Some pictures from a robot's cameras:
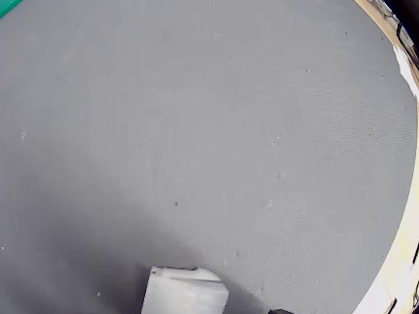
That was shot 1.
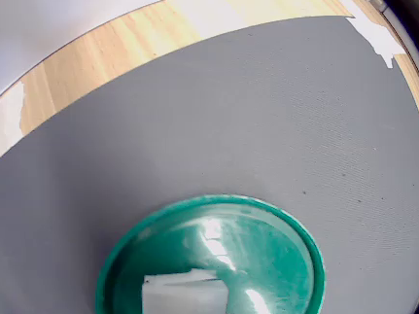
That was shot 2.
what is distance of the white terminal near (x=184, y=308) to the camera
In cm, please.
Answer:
7 cm
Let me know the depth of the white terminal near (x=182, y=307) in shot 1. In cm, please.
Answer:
7 cm
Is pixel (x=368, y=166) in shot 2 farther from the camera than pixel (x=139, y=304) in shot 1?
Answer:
yes
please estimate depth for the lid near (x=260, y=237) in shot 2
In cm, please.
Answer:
9 cm
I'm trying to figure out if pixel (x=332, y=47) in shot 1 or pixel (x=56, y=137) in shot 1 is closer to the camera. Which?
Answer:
pixel (x=56, y=137) in shot 1
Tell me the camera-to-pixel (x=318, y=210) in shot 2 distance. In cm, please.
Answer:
10 cm
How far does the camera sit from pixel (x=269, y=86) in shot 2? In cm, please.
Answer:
10 cm
